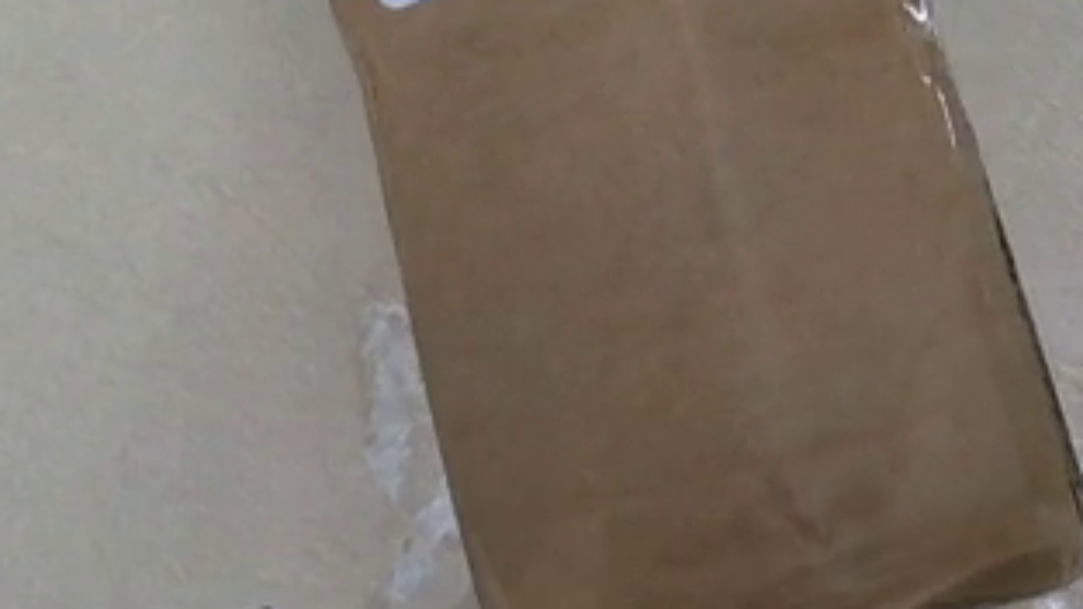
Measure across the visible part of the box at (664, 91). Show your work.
Real size ≈ 6.4 cm
Opposite edges: (381, 165), (927, 24)
Size in pixels = √((927 - 381)² + (165 - 24)²) = 564 px
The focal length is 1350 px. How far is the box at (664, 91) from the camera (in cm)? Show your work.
Depth = focal length · real size / size in pixels = 1350 · 6.4 / 564 = 15.3 cm
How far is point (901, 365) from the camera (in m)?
0.148
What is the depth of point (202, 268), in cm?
23.0
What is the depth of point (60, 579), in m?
0.229
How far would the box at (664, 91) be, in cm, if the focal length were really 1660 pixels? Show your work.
Depth = focal length · real size / size in pixels = 1660 · 6.4 / 564 = 18.8 cm
